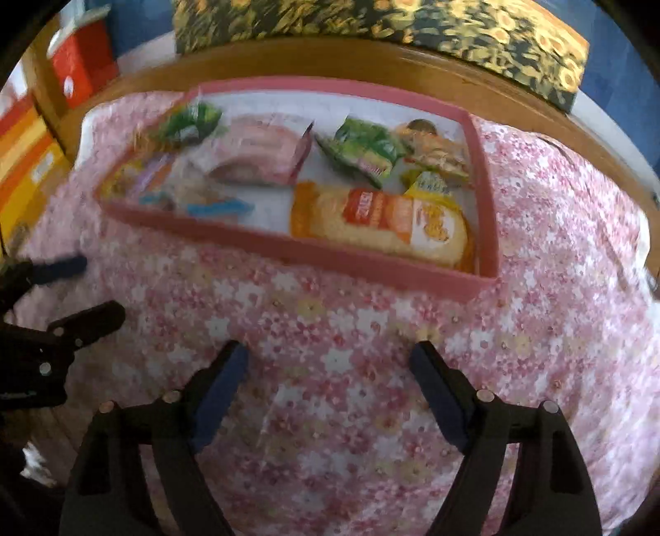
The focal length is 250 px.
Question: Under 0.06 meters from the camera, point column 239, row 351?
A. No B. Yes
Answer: A.

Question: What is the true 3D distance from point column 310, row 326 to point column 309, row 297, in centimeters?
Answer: 1.4 centimeters

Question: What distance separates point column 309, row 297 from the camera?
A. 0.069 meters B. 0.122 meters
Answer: B.

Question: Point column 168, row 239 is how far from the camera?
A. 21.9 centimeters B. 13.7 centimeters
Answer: B.

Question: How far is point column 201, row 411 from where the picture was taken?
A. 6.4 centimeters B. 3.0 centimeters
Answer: A.

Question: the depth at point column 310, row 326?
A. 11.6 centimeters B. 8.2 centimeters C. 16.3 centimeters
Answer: A.

